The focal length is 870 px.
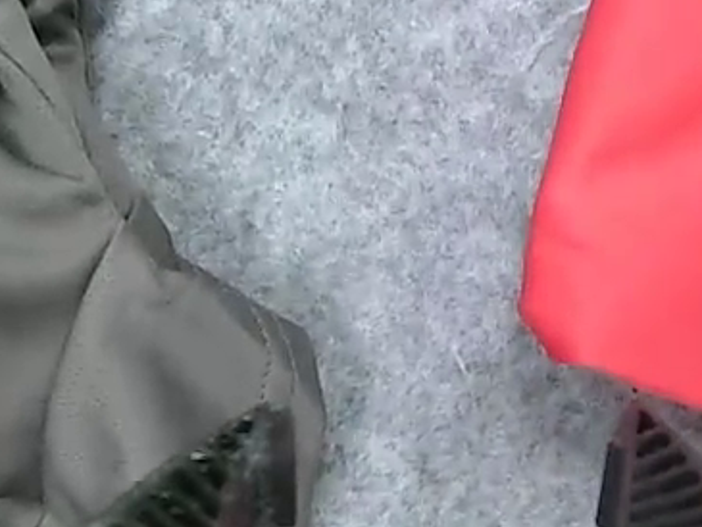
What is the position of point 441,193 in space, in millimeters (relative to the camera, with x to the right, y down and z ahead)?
(21, -17, 207)

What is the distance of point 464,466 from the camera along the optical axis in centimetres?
21.0

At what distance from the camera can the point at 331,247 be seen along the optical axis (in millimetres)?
202

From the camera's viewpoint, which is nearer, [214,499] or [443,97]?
[214,499]

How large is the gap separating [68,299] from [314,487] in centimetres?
7.6

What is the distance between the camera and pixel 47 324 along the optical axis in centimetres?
16.1

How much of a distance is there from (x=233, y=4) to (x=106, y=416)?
9.4cm

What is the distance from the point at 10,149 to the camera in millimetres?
162

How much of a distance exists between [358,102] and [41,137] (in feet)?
0.237

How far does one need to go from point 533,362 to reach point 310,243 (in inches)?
2.47

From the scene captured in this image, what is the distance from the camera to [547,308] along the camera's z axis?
7.14 inches

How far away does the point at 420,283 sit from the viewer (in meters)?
0.206

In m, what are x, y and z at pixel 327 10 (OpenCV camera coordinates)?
(-0.005, -0.057, 0.201)

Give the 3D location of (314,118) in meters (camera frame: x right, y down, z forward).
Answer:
(-0.008, -0.033, 0.200)

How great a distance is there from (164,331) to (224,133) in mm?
55

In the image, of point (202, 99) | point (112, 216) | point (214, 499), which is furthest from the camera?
point (202, 99)

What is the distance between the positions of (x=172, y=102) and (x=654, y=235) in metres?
0.108

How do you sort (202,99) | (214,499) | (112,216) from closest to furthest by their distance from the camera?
(214,499), (112,216), (202,99)

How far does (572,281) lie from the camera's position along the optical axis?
0.594ft

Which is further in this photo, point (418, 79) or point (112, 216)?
point (418, 79)

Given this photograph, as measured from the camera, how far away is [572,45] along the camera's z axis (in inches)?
8.42

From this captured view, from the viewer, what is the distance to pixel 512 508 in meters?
0.213
